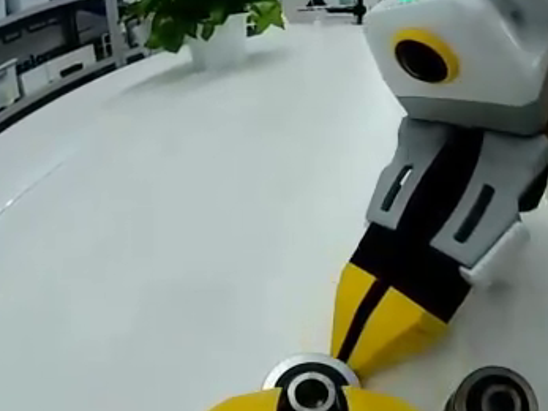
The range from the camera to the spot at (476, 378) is 111 mm.
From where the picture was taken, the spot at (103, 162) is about 377 mm away.
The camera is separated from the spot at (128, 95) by 655 mm.
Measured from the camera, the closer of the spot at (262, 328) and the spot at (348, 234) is the spot at (262, 328).
